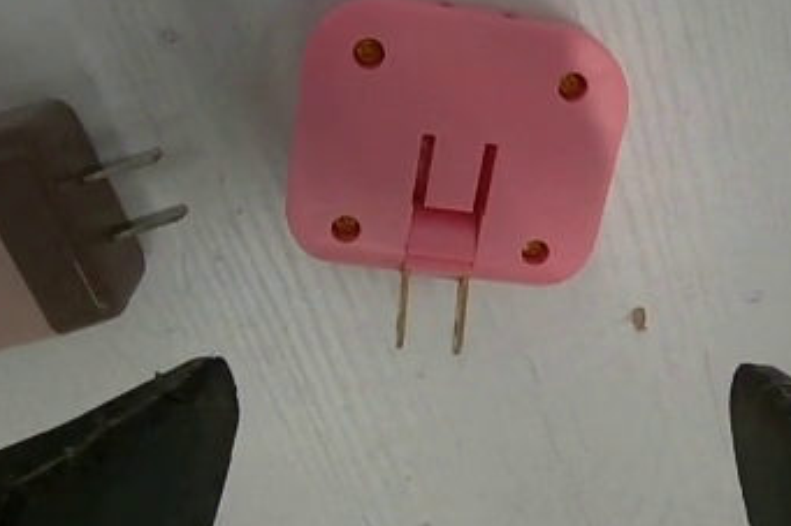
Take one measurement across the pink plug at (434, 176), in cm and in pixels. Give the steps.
True span ≈ 6.4 cm
Endpoints: (293, 154), (604, 203)
Apparent span = √((604 - 293)² + (203 - 154)²) = 315 px
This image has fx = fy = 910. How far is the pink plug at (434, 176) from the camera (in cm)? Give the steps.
Distance = focal length × true span / apparent span = 910 × 6.4 / 315 = 18.5 cm
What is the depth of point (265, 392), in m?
0.218
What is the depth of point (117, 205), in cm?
18.8
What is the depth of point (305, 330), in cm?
21.2
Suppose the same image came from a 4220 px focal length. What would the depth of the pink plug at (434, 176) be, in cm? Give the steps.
Distance = focal length × true span / apparent span = 4220 × 6.4 / 315 = 85.7 cm
